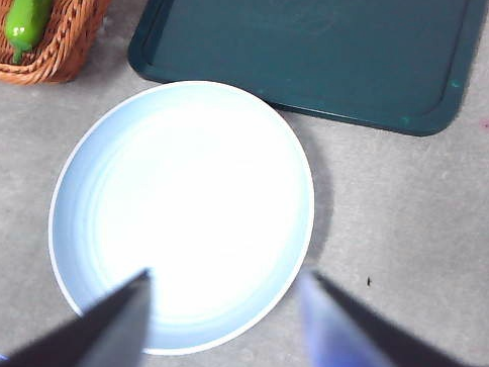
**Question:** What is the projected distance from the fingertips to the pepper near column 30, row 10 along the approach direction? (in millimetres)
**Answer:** About 311 millimetres

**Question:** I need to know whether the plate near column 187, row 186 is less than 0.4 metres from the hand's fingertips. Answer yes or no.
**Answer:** Yes

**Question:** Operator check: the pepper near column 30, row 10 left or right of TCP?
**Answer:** Left

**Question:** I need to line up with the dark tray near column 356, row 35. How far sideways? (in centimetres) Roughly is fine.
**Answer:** 10 centimetres to the right

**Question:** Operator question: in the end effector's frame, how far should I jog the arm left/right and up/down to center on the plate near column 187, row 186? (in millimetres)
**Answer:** 31 millimetres to the left, then 52 millimetres down

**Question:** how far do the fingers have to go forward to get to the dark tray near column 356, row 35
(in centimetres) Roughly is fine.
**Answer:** About 26 centimetres

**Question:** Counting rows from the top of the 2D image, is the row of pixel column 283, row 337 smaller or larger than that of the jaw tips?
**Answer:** Larger

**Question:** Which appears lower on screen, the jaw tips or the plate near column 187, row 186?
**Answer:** The jaw tips

